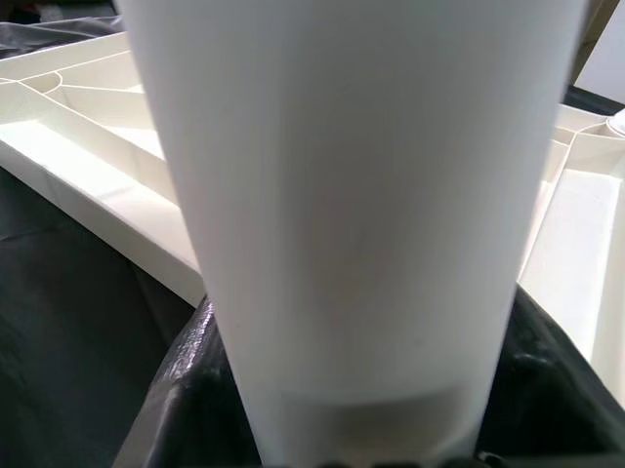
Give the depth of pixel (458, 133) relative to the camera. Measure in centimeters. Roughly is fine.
5 cm

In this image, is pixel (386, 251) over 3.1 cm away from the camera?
yes

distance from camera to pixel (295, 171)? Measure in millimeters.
47 mm

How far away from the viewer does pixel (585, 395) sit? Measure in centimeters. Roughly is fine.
6 cm

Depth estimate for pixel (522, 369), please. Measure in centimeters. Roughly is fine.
6 cm

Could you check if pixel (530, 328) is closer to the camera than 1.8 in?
no

